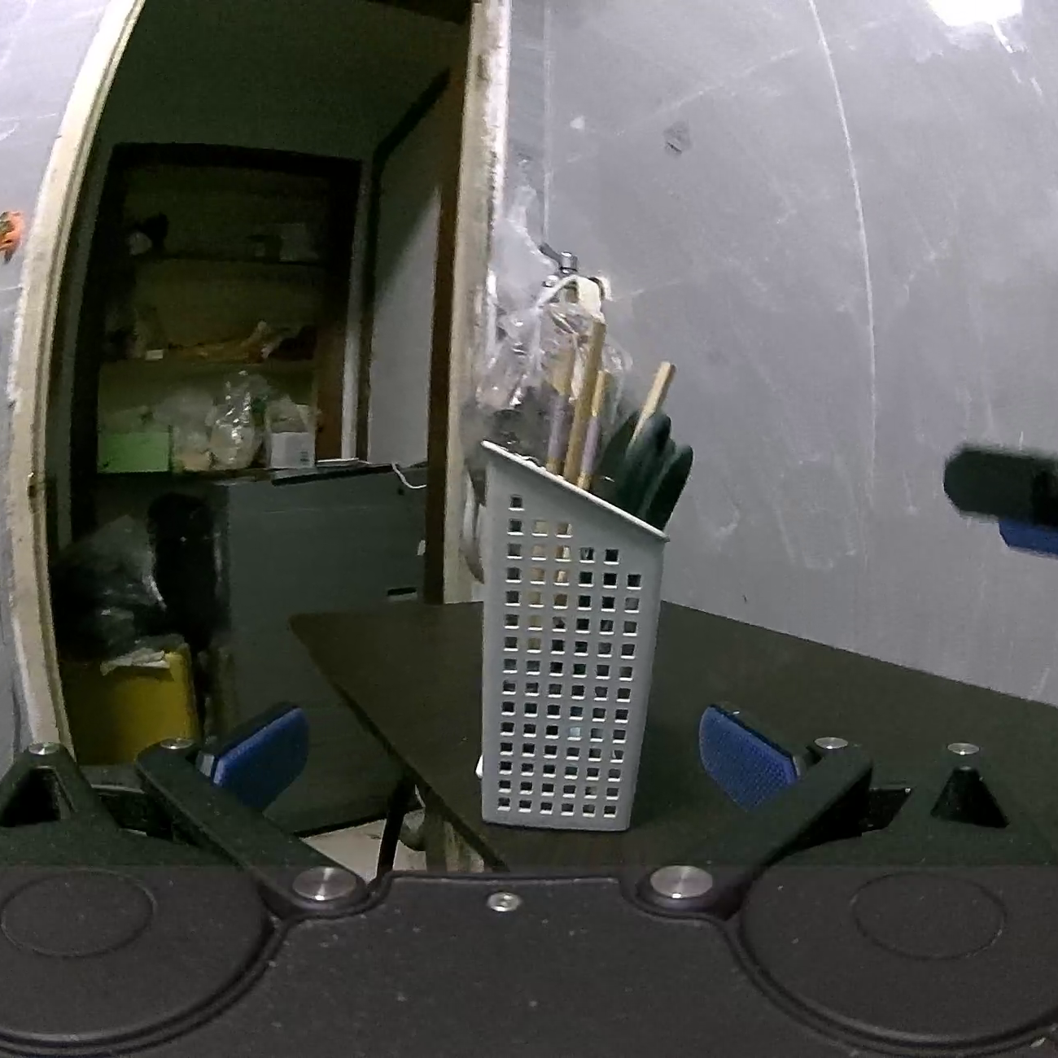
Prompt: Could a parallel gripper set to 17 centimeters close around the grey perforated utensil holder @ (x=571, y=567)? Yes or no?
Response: yes

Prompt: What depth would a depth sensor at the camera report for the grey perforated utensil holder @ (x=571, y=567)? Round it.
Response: ~25 centimeters

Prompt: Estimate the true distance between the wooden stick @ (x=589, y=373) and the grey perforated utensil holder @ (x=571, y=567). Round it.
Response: ~11 centimeters

